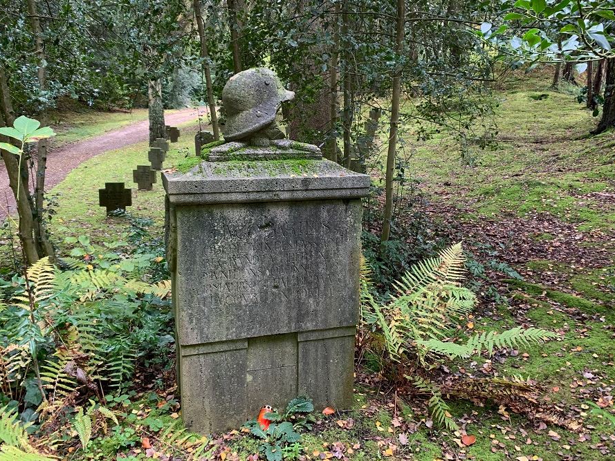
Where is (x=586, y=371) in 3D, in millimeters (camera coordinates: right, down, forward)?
(2568, 1301, 4600)

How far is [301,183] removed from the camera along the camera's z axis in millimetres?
3332

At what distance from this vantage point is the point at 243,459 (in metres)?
3.33

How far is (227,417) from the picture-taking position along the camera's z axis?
143 inches

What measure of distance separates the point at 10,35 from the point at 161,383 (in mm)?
4761

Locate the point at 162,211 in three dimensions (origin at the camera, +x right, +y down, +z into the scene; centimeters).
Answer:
(-316, -41, 1063)

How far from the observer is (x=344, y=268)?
3.63 metres

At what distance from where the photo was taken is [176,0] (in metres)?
7.27

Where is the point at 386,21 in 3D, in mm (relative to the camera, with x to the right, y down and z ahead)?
(1139, -3023, 7147)

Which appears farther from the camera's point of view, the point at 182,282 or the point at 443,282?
the point at 443,282

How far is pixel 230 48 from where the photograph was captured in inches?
281

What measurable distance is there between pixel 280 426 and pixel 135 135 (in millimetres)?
22855

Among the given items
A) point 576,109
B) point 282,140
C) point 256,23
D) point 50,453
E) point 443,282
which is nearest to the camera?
point 50,453

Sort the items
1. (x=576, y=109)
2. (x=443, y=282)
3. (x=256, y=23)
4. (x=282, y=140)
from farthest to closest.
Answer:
(x=576, y=109), (x=256, y=23), (x=443, y=282), (x=282, y=140)

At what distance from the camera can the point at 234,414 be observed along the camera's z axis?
3.65 meters

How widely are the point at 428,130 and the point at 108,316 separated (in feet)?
51.7

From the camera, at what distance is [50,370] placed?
3.84m

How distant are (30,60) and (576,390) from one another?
7482mm

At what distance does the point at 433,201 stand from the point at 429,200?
7cm

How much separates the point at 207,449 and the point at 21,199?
441 centimetres

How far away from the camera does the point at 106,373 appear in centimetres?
405

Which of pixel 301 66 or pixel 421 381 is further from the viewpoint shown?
pixel 301 66
